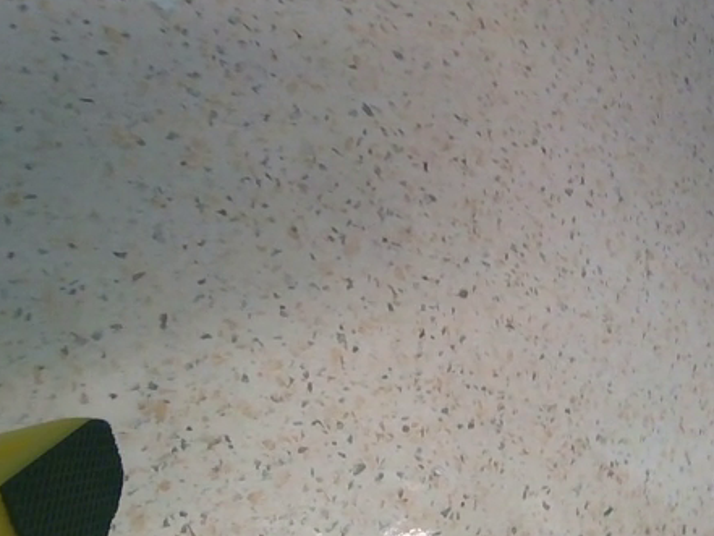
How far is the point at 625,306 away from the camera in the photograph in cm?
26.8

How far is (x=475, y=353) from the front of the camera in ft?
0.756

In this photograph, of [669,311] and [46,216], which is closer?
[46,216]

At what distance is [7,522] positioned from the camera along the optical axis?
0.076m

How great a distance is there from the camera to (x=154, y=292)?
18.3 centimetres

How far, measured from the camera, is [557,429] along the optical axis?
0.803 feet

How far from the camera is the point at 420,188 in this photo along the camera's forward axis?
0.225 meters

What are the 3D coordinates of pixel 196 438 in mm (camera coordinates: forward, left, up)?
(185, 45, -48)

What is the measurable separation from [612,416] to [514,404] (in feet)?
0.177

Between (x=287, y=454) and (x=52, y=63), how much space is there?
0.130 m

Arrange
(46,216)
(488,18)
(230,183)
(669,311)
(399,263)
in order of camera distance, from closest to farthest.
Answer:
(46,216), (230,183), (399,263), (488,18), (669,311)

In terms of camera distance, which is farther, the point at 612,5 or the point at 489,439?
the point at 612,5

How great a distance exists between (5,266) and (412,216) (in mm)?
123

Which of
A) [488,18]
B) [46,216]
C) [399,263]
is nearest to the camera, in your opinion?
[46,216]

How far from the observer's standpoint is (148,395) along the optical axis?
0.181m

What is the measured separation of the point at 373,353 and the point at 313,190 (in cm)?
5.7

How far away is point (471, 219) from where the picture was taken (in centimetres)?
23.5

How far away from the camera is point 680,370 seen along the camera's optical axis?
0.280 meters

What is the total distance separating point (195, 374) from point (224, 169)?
0.061m

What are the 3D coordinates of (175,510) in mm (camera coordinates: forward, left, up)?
(182, 49, -66)

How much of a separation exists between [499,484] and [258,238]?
0.124 metres

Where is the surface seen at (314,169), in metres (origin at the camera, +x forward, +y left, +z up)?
(0.208, 0.014, 0.033)

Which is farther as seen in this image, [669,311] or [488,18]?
[669,311]
